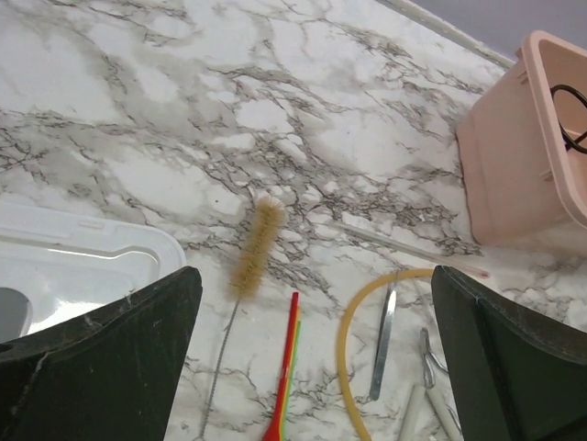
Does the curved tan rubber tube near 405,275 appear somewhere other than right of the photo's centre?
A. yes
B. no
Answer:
B.
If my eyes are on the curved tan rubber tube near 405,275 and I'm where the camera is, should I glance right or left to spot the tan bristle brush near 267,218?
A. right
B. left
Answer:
B.
